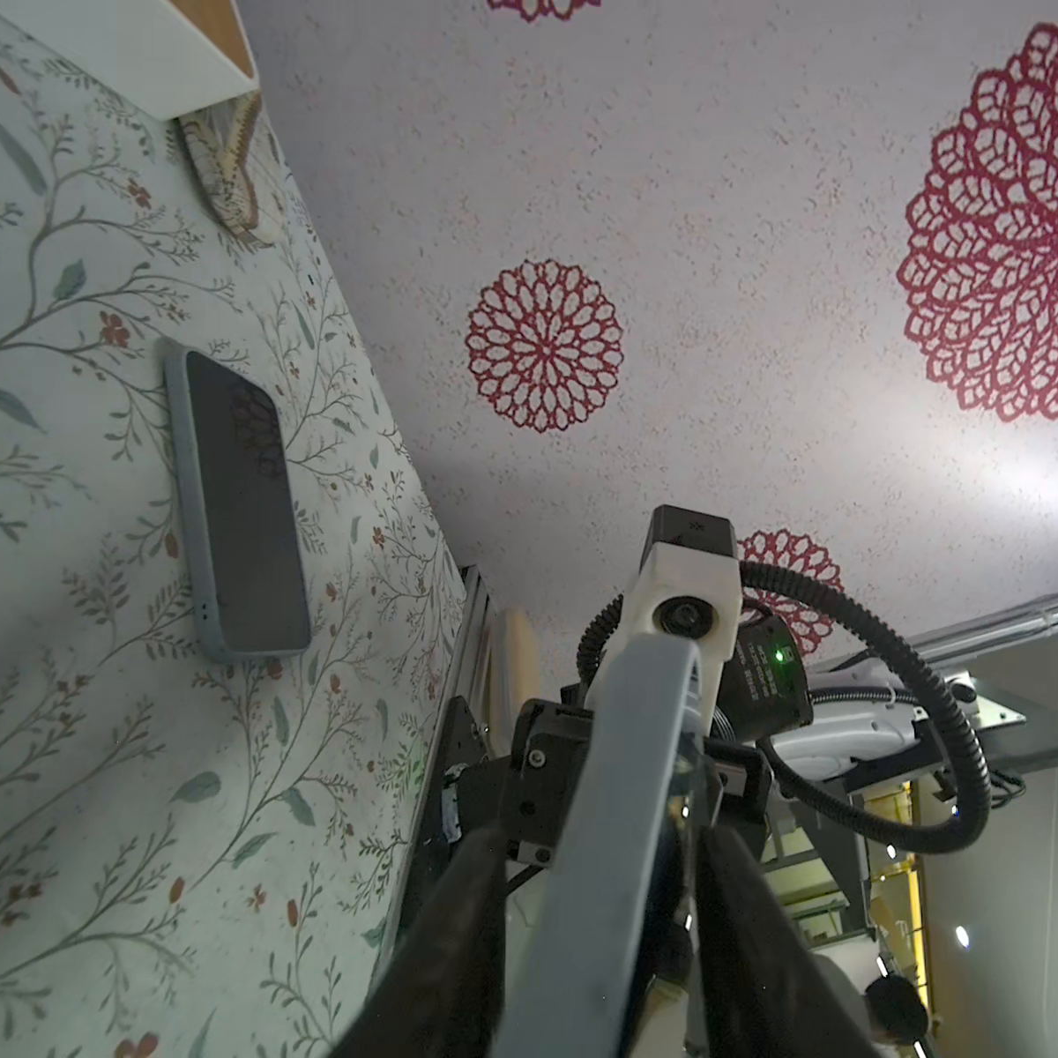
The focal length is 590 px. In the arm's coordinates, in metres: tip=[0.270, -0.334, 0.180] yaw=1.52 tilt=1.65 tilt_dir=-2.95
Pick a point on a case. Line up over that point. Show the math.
Case: at (622, 825)
Spot straight below the gripper: left of the picture
Gap right in the picture ≈ -0.014 m (as if seen from straight overhead; perspective puts the point's pixel right of the landing spot)
Gap up in the picture ≈ -0.012 m
Picture right, in the arm's axes = (cos(yaw), sin(yaw)) = (cos(1.52), sin(1.52)) = (0.051, 0.999)
Picture up, in the arm's axes = (-sin(yaw), cos(yaw)) = (-0.999, 0.051)
Move = gap right * picture right + gap up * picture up = -0.014 * (0.051, 0.999) + (-0.012) * (-0.999, 0.051) = (0.011, -0.015) m
Goal = tip + move = (0.270, -0.334) + (0.011, -0.015) = (0.281, -0.349) m
Length of the move = sqrt(0.011^2 + (-0.015)^2) = 0.019 m
Lined up to begin with (within 0.02 m)? 0.019 < 0.02, so yes
